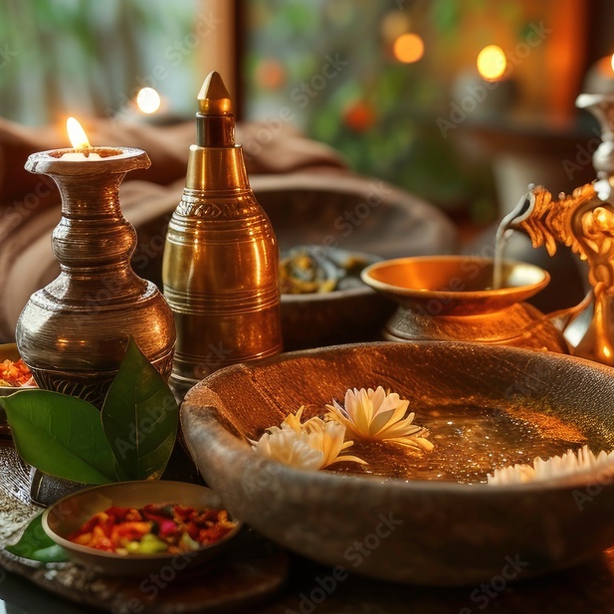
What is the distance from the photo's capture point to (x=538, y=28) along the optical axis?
12.2 feet

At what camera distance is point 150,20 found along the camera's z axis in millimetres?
2863

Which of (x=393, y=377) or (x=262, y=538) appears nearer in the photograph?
(x=262, y=538)

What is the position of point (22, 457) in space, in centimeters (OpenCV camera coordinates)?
(-18, 10, 73)

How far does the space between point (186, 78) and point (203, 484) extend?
229 cm

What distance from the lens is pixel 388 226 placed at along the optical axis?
155 centimetres

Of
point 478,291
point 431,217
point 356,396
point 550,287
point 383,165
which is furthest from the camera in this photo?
point 383,165

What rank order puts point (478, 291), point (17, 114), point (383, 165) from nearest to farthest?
1. point (478, 291)
2. point (17, 114)
3. point (383, 165)

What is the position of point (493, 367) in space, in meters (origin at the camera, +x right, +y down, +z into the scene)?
(0.14, 0.05, 0.83)

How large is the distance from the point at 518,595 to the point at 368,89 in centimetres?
300

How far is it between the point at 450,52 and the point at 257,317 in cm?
291

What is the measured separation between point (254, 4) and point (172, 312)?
8.32 ft

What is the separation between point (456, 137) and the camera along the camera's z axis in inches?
139

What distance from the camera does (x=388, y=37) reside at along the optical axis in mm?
3509

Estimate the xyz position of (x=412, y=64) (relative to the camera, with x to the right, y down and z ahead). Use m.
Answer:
(0.34, -0.79, 3.54)

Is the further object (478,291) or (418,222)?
(418,222)

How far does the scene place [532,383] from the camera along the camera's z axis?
810 mm

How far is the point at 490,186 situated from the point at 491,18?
0.57 metres

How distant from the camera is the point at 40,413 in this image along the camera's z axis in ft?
2.39

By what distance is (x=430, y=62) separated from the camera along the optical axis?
11.7 ft

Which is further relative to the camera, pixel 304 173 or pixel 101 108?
pixel 101 108

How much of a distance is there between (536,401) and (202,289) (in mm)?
265

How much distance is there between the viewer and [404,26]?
3.53 meters
